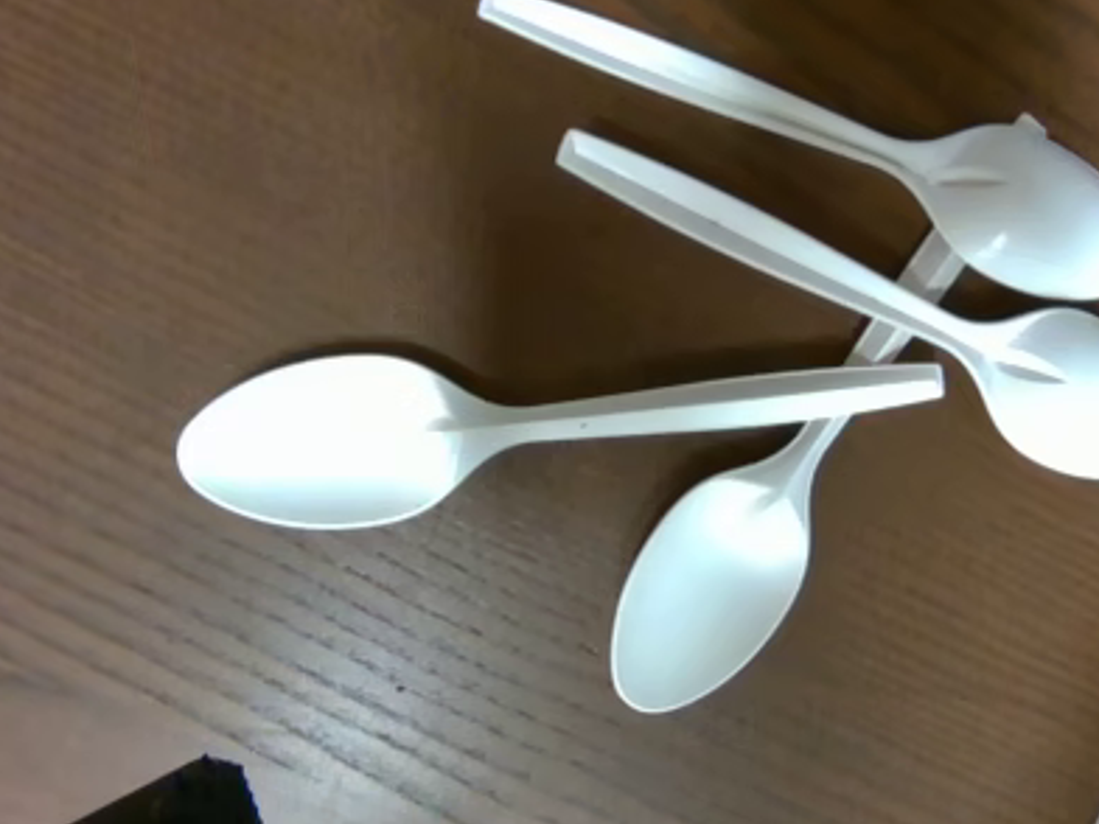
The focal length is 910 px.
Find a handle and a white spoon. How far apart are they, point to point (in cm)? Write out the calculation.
Handle: pixel (780, 399), depth ≈ 20.7 cm
White spoon: pixel (1035, 220), depth ≈ 21.2 cm
Offset across the image ≈ 7.4 cm
Depth offset = 21.2 - 20.7 = 0.5 cm
Total distance = √(offset across the image² + depth offset²) = √(7.4² + 0.5²) = 7.4 cm
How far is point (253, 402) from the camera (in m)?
0.19
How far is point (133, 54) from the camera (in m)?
0.19
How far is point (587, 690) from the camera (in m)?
0.22
